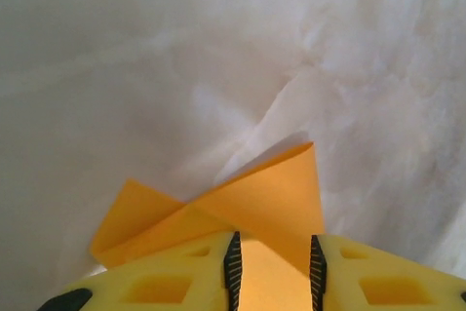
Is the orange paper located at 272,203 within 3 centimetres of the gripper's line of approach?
yep

